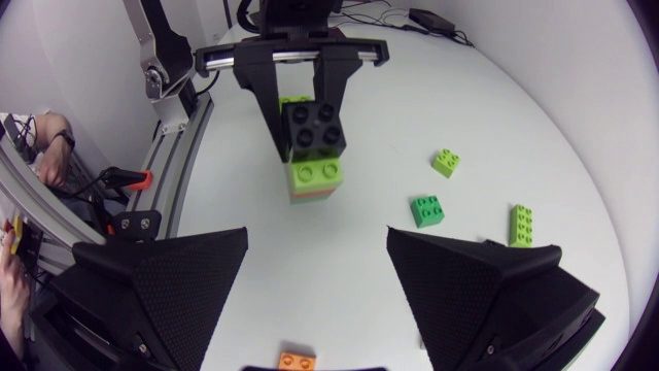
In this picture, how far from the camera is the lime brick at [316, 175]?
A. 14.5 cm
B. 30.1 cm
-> A.
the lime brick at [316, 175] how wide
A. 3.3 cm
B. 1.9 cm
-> B.
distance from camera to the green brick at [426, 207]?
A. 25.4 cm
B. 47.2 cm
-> A.
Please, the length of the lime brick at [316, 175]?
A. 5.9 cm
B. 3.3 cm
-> B.
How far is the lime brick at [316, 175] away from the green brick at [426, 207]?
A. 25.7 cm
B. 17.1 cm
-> B.
